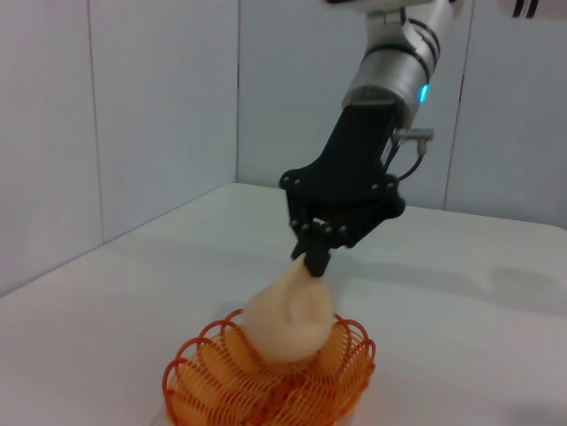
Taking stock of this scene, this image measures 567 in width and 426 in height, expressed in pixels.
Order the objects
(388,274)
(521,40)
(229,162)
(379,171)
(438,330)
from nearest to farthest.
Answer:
(379,171)
(438,330)
(388,274)
(521,40)
(229,162)

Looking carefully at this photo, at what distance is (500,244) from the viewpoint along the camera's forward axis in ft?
2.613

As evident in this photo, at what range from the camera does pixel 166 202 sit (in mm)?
822

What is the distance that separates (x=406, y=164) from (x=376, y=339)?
47.8cm

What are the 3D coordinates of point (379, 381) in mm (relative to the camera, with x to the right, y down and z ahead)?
(85, 139, 455)

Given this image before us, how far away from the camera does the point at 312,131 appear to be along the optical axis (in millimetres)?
961

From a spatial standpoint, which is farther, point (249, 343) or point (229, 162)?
point (229, 162)

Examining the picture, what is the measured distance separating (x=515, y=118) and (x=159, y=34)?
1.849 feet

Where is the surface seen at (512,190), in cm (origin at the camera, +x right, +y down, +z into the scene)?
(39.1, -4.2, 90.7)

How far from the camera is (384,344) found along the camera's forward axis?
510 mm

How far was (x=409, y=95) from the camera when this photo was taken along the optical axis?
0.425 meters

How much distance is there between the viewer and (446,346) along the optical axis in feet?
1.689

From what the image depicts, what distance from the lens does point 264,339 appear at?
0.379 metres

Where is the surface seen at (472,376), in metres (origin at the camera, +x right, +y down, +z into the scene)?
(0.168, 0.139, 0.470)

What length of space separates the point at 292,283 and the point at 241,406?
0.094m

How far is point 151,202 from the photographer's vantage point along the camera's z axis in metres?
0.785

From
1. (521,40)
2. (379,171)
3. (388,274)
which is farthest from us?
(521,40)

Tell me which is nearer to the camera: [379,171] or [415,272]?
[379,171]

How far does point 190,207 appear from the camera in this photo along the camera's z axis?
0.878 m

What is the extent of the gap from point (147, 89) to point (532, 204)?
0.640m

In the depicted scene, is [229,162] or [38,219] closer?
[38,219]

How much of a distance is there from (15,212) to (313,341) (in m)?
0.355

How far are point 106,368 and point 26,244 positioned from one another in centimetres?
20.5
